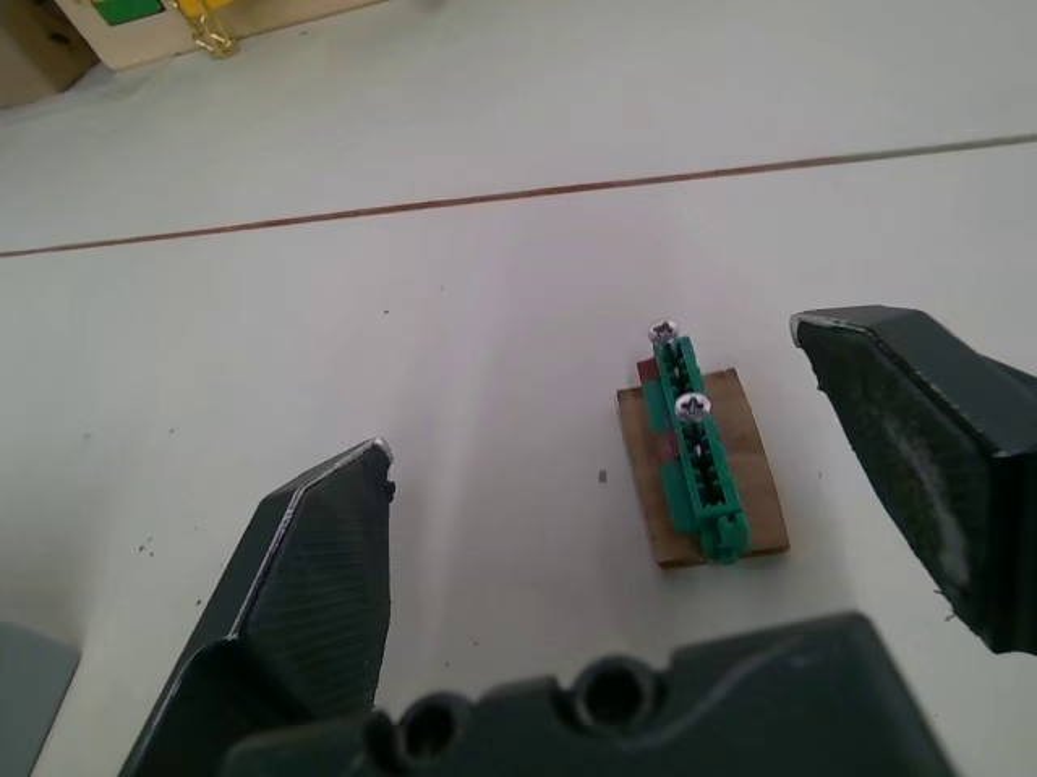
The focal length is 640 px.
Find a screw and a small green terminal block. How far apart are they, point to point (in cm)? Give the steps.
Screw: at (692, 405), depth ≈ 12.3 cm
Small green terminal block: at (700, 486), depth ≈ 11.5 cm
Offset across the image ≈ 1.4 cm
Depth offset = 12.3 − 11.5 = 0.8 cm
Total distance = √(offset across the image² + depth offset²) = √(1.4² + 0.8²) = 1.6 cm
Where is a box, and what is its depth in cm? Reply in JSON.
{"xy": [44, 55], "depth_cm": 34.9}
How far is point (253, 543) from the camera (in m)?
0.07
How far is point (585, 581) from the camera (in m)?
0.11
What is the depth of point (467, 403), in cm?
13.9
